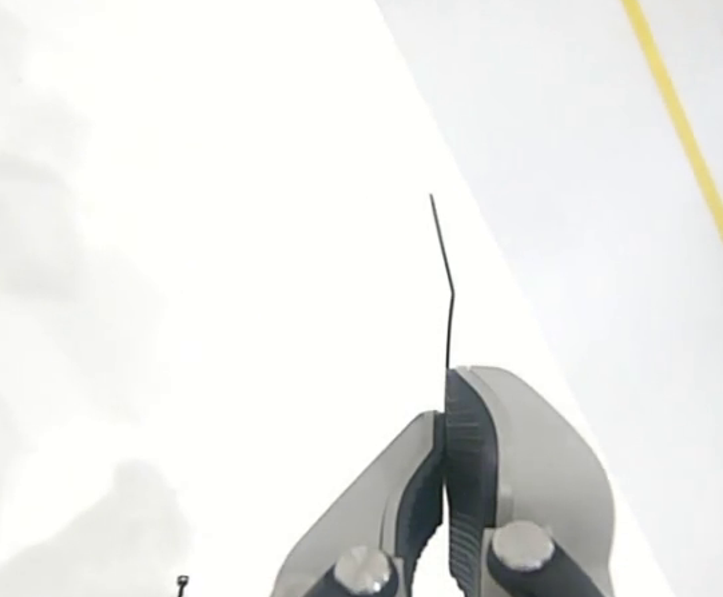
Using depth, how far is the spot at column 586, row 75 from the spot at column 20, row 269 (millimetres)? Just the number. 1805
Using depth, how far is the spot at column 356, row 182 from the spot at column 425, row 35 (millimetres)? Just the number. 1219
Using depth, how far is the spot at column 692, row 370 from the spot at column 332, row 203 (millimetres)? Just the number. 1606
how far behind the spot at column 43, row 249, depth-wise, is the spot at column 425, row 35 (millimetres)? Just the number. 1194
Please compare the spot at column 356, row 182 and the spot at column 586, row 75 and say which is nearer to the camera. spot at column 356, row 182
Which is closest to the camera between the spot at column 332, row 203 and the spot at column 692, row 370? spot at column 332, row 203
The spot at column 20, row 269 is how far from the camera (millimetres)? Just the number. 337
